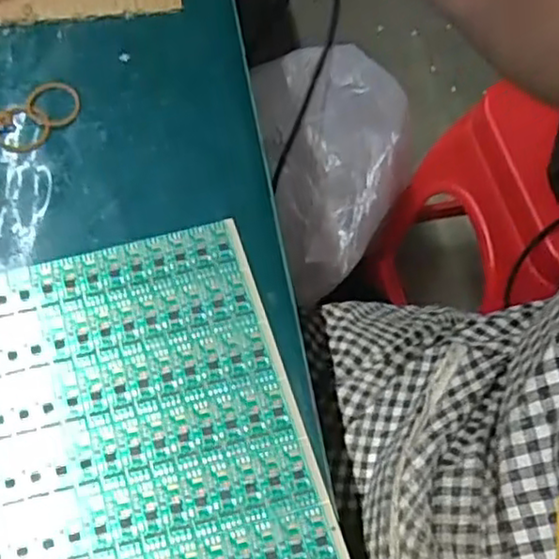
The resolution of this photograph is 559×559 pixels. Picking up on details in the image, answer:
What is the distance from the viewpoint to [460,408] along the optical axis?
1.254ft

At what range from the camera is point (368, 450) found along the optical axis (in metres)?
0.411

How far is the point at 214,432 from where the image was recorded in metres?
0.310

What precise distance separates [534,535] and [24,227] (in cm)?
29.2

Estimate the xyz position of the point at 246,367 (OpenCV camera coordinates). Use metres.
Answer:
(-0.017, 0.046, 0.329)

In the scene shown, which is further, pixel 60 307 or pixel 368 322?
pixel 368 322

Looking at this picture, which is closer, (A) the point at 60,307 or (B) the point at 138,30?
(A) the point at 60,307

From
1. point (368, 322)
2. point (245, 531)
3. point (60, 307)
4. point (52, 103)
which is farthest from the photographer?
point (368, 322)

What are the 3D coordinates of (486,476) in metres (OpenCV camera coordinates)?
(0.107, 0.105, 0.344)

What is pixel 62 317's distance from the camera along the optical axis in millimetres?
333

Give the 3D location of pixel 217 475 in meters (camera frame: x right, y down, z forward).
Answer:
(-0.030, 0.093, 0.300)

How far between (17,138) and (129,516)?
0.233 meters

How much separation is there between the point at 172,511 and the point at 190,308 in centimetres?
10.6

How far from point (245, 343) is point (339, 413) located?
0.396 feet

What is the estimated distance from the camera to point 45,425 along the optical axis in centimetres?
30.4

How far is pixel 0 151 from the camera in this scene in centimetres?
38.7

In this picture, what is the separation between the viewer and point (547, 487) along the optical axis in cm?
26.9

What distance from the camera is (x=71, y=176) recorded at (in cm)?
38.0

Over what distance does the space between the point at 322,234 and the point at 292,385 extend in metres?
0.539

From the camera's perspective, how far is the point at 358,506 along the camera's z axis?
396 mm

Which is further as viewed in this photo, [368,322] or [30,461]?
[368,322]

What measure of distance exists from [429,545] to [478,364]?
0.414 ft

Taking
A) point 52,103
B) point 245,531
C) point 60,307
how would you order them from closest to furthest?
point 245,531, point 60,307, point 52,103
